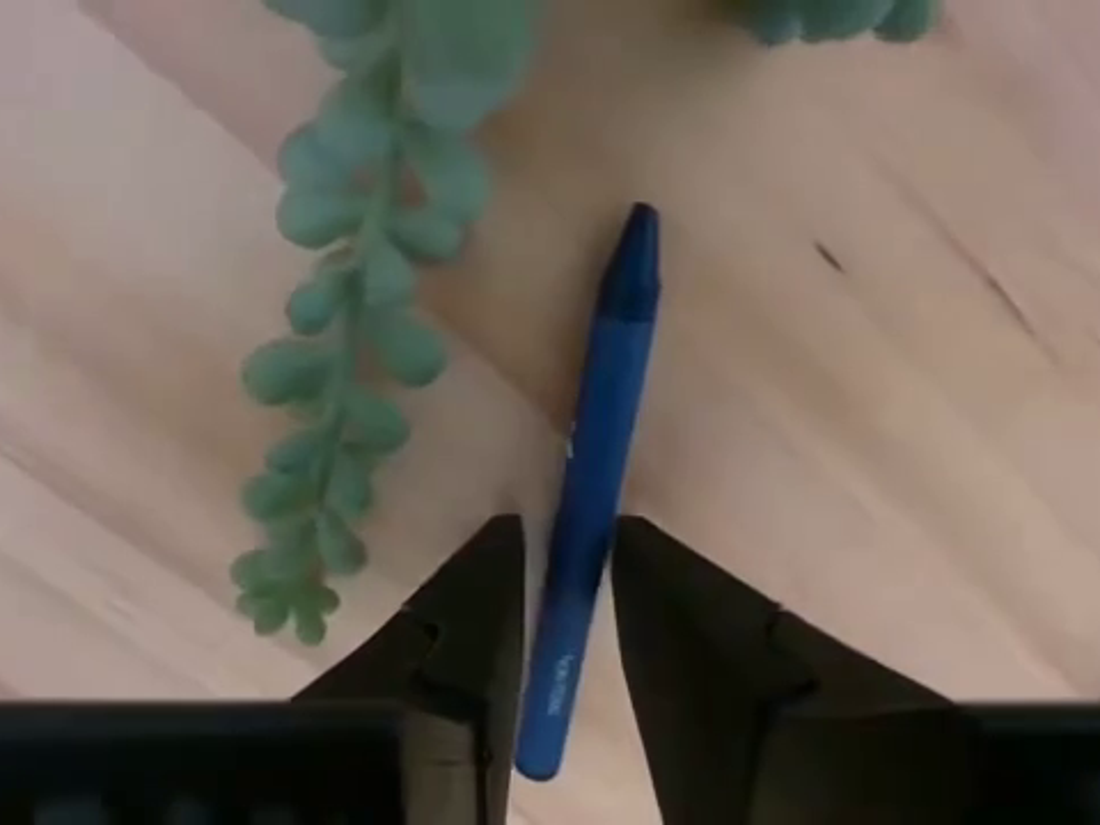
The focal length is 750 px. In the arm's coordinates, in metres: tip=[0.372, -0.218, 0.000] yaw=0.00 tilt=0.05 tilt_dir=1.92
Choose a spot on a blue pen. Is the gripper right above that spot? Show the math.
Blue pen: pixel (596, 436)
Spot straight below the gripper: (576, 542)
Error right in the picture ~ 0.001 m
Error up in the picture ~ 0.018 m
Picture right, in the arm's axes = (cos(yaw), sin(yaw)) = (cos(0.00), sin(0.00)) = (1.000, 0.000)
Picture up, in the arm's axes = (-sin(yaw), cos(yaw)) = (0.000, 1.000)
Move = error right * picture right + error up * picture up = 0.001 * (1.000, 0.000) + 0.018 * (0.000, 1.000) = (0.001, 0.018) m
Target = tip + move = (0.372, -0.218) + (0.001, 0.018) = (0.373, -0.200) m
Distance to move = sqrt(0.001**2 + 0.018**2) = 0.018 m
Lined up (within 0.02 m)? 0.018 < 0.02, so yes
